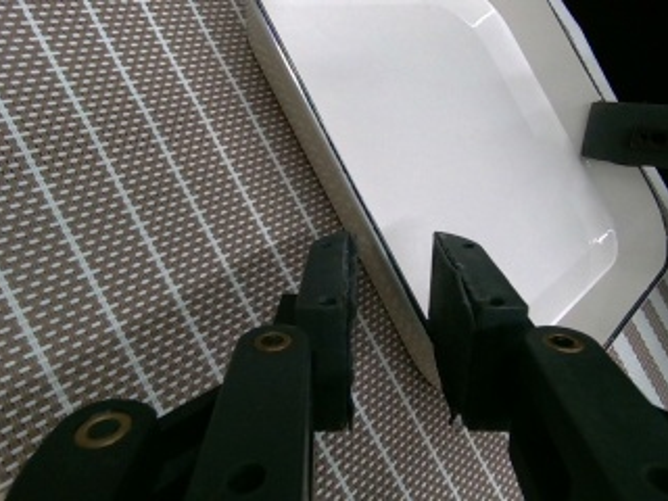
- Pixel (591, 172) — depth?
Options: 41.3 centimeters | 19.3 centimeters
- 19.3 centimeters
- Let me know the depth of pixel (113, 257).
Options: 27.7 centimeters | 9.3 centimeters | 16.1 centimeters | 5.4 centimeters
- 9.3 centimeters
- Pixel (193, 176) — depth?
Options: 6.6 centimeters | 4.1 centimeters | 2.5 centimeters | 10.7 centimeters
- 10.7 centimeters
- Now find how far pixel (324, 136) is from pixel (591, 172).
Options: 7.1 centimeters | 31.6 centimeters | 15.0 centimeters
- 15.0 centimeters
